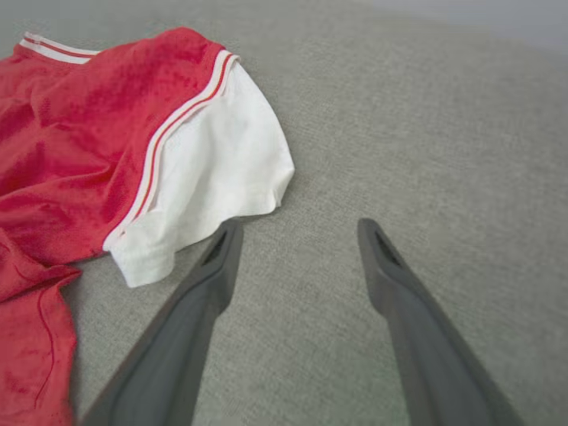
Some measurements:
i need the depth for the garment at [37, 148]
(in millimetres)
Its depth is about 197 millimetres.

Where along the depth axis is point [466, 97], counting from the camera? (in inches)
Depth: 7.6 inches.

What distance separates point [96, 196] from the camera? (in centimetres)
18.4 centimetres.

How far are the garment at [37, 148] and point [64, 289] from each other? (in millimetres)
About 98 millimetres, straight-line.

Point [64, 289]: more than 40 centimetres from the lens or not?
no

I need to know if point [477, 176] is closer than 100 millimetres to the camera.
no

